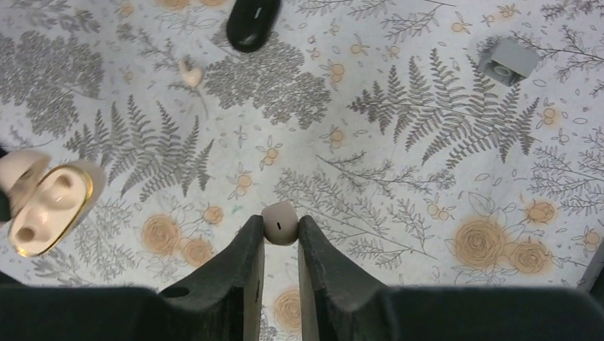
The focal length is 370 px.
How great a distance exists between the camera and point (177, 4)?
13.94 inches

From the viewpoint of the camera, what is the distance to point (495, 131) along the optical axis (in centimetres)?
32.4

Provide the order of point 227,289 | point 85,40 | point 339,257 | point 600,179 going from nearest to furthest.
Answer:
point 227,289 → point 339,257 → point 600,179 → point 85,40

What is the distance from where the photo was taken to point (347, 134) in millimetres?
336

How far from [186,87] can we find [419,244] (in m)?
0.259

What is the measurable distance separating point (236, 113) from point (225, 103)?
0.047 ft

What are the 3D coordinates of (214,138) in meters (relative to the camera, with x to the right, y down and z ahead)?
(-0.083, -0.031, 0.348)

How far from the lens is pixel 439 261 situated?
0.326 meters

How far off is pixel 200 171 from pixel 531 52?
29.3 cm

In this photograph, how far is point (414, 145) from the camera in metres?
0.330

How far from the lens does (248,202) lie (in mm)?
343

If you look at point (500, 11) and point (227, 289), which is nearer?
point (227, 289)

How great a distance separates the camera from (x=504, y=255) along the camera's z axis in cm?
32.1

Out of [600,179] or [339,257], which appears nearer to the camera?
[339,257]

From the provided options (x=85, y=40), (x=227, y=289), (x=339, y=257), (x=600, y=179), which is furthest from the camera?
(x=85, y=40)

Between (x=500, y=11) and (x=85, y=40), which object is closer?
(x=500, y=11)

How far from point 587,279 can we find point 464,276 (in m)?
0.097

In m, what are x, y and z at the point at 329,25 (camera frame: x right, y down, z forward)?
(0.025, -0.132, 0.340)

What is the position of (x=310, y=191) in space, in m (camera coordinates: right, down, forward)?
(0.007, 0.019, 0.338)

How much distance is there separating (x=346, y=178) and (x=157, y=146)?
18.3 centimetres

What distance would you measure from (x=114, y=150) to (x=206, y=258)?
0.141 metres

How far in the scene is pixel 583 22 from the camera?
1.050ft

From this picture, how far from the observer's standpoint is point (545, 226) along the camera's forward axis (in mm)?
318
